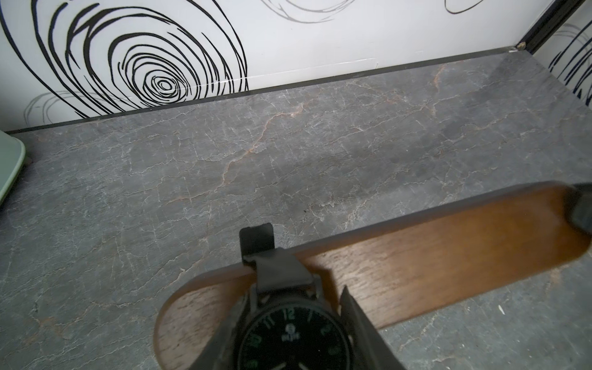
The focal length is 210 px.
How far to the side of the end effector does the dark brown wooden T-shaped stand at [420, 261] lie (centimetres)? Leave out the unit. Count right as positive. 6.6
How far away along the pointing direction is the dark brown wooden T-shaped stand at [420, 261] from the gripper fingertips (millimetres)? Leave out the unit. 17
